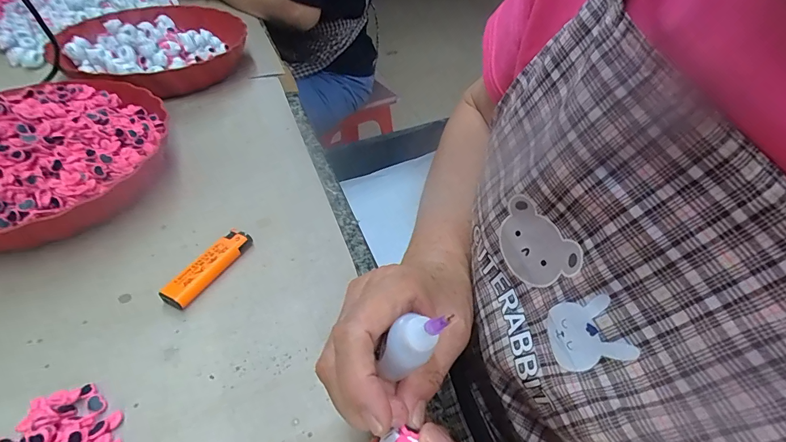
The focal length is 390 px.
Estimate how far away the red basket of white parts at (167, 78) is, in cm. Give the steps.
Edges: (60, 59), (245, 44)
Physical span ≈ 26.2 cm
Span in the image = √((245 − 60)² + (59 − 44)²) = 186 px
Distance = focal length × physical span / span in the image = 390 × 26.2 / 186 = 54.9 cm
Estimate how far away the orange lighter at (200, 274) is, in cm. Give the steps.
Edges: (167, 303), (248, 234)
Physical span ≈ 8.8 cm
Span in the image = √((248 − 167)² + (303 − 234)²) = 106 px
Distance = focal length × physical span / span in the image = 390 × 8.8 / 106 = 32.4 cm
